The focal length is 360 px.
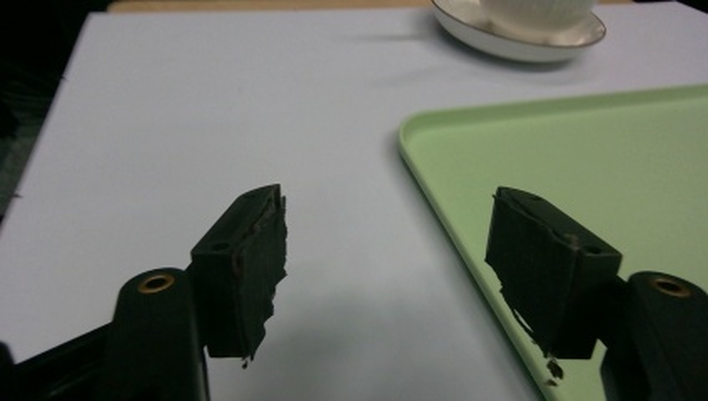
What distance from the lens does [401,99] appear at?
0.296m

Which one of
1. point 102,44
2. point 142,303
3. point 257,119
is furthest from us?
point 102,44

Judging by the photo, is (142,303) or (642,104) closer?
(142,303)

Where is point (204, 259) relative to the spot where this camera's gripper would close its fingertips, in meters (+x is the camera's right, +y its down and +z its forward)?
(-0.038, 0.009, -0.043)

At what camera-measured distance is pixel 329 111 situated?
276 mm

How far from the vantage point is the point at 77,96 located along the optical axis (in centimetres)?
26.1

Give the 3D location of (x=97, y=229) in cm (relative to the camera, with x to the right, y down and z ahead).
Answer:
(-13.2, 1.5, 18.5)

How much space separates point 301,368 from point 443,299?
7.3 cm

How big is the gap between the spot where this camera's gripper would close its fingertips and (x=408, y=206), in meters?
0.106

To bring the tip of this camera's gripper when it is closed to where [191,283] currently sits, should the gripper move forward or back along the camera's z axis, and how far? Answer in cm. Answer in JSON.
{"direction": "back", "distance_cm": 4.4}

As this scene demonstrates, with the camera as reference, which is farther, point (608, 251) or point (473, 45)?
point (473, 45)

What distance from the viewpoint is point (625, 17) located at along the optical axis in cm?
49.5

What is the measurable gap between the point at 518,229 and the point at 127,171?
0.711 feet

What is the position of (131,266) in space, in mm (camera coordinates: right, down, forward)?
(-107, 31, 172)

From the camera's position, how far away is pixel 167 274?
0.069 meters

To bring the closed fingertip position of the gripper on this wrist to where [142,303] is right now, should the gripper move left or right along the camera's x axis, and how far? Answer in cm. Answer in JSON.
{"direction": "left", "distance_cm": 4.6}

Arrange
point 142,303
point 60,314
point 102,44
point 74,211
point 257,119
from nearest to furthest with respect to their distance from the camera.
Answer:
point 142,303, point 60,314, point 74,211, point 257,119, point 102,44

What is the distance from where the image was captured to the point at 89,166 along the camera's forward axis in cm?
21.4

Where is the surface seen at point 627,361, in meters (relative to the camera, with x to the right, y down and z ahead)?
(0.048, 0.029, 0.064)

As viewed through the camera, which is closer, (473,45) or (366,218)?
(366,218)

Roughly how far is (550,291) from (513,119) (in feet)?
0.769

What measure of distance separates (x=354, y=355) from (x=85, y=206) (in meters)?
0.163

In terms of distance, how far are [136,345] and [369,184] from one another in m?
0.179

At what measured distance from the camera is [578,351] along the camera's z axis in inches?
3.01

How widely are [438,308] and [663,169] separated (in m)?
0.216

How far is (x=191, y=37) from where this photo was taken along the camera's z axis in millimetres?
338

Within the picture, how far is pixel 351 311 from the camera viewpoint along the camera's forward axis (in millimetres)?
167
